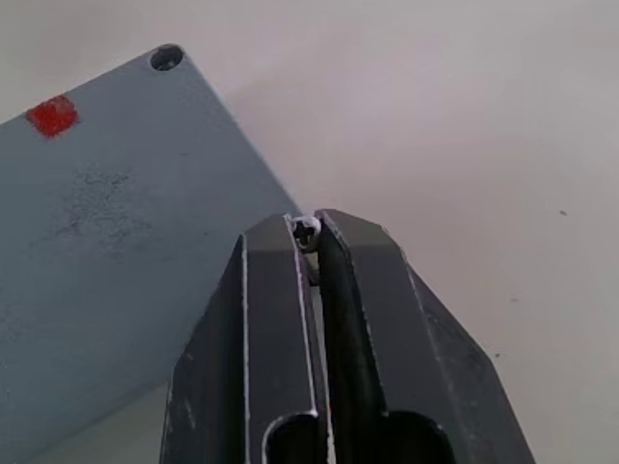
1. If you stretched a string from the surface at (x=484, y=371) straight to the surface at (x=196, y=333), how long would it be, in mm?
Approximately 32mm
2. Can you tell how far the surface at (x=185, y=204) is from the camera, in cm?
Approximately 12.0cm
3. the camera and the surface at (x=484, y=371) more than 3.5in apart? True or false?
False
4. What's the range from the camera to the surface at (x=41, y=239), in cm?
Approximately 11.7cm
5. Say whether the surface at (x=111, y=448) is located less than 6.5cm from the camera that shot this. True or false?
False
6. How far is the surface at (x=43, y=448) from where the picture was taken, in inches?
Approximately 3.8in
